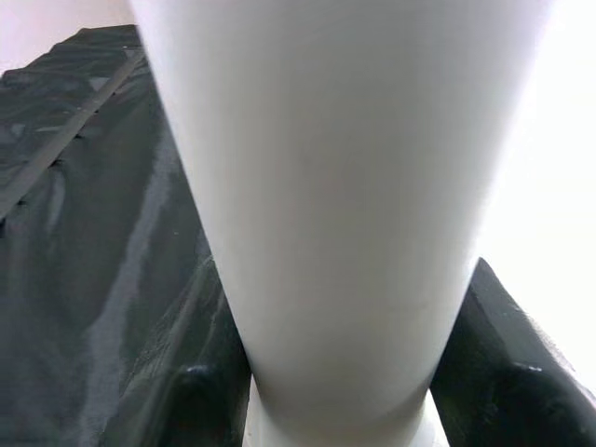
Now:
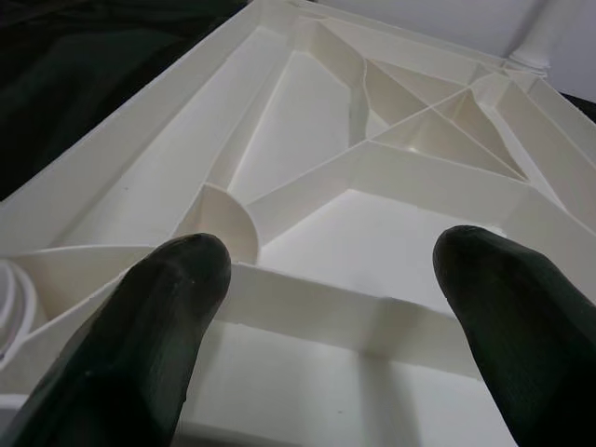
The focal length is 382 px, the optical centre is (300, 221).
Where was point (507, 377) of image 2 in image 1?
on the gripper
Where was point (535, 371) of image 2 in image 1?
on the gripper
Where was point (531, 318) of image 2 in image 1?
on the gripper
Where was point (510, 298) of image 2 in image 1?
on the gripper
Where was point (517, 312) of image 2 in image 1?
on the gripper
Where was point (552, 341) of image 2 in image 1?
on the gripper
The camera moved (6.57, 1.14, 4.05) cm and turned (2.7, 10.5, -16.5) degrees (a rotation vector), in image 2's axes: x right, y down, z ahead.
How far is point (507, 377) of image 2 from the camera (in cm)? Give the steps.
In image 1: it moves with the camera, so can't triangulate
Depth: about 7.2 cm
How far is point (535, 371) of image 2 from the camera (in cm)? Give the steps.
In image 1: it moves with the camera, so can't triangulate
Depth: about 6.5 cm
